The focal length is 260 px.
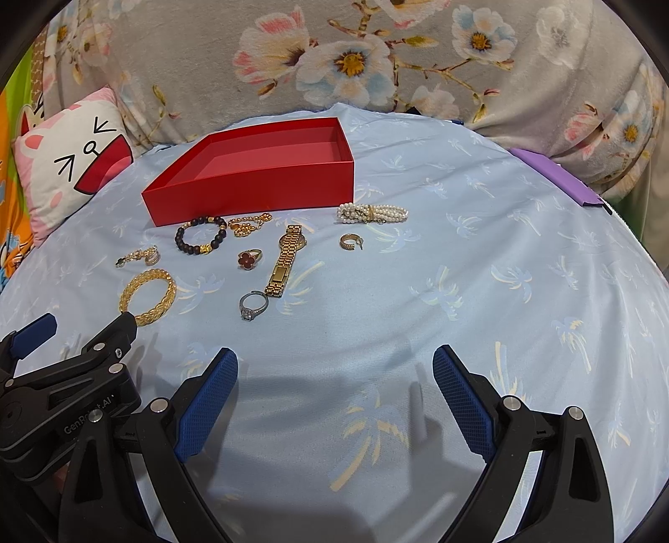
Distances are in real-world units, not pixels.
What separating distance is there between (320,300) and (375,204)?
14.0 cm

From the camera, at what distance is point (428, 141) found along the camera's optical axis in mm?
396

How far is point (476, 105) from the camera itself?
1.509 ft

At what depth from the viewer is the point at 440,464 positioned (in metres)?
0.096

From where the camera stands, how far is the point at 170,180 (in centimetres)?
27.9

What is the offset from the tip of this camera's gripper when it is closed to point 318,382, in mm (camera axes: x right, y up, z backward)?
(-10, -18, -3)

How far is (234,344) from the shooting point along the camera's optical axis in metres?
0.149

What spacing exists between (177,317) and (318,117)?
0.507 m

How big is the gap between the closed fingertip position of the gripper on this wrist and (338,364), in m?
0.015

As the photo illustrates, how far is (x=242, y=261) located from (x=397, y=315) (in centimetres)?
12.4

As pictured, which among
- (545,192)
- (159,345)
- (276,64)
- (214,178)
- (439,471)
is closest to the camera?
(439,471)

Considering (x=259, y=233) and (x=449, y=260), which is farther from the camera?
(x=259, y=233)

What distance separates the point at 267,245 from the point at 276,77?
1.602 feet

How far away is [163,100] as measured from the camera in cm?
42.4

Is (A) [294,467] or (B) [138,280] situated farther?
(B) [138,280]

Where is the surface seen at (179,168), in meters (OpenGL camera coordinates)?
(-0.227, 0.164, -0.300)

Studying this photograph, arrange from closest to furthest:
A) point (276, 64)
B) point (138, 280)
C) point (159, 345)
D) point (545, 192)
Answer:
point (159, 345) → point (138, 280) → point (545, 192) → point (276, 64)

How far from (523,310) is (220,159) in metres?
0.486

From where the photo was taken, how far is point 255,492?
0.089 meters

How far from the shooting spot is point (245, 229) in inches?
9.29

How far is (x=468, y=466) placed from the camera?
0.093 m

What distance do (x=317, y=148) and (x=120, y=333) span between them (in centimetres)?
39.6

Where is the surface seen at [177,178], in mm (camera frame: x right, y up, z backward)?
(-225, 147, -297)

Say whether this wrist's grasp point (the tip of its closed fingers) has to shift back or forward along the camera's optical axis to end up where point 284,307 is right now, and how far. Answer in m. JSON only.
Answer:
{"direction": "forward", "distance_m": 0.042}

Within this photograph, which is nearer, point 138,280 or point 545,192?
point 138,280

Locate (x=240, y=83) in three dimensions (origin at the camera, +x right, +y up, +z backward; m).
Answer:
(-0.221, 0.458, -0.439)

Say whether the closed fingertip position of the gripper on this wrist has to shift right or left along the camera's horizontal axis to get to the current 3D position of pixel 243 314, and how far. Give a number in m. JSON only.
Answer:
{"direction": "left", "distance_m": 0.063}
